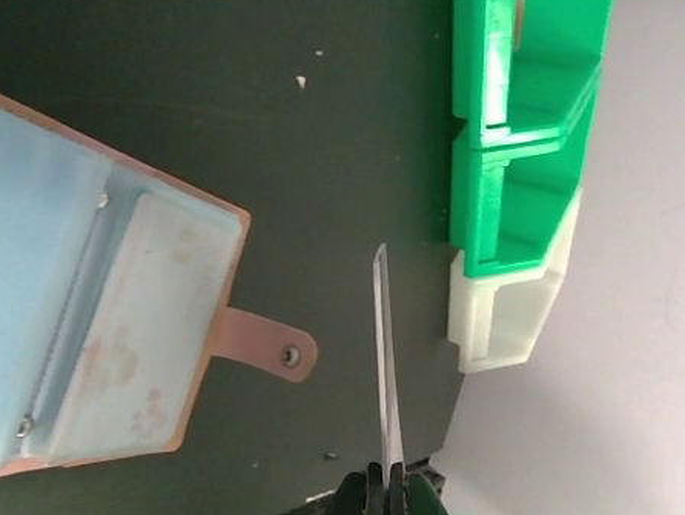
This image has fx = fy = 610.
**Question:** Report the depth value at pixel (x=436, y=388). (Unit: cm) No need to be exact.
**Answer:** 61 cm

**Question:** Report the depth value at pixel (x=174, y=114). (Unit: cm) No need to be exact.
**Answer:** 21 cm

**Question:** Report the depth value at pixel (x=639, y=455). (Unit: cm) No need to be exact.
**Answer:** 68 cm

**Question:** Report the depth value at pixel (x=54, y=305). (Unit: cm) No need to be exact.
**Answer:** 18 cm

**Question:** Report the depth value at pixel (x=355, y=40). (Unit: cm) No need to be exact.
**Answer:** 30 cm

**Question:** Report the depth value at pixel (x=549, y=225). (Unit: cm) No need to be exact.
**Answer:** 53 cm

